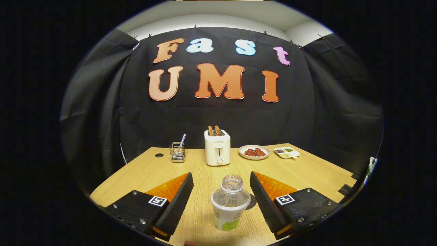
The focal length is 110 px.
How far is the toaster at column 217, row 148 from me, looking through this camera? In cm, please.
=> Approx. 48.6 cm.
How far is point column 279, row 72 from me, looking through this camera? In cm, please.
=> Approx. 78.9 cm.
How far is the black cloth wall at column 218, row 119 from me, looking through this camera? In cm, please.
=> Approx. 75.4 cm.
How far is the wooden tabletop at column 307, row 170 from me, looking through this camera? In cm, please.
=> Approx. 37.2 cm.
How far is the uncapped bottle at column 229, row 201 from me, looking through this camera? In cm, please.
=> Approx. 12.3 cm.
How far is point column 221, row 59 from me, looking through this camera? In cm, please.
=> Approx. 70.8 cm.
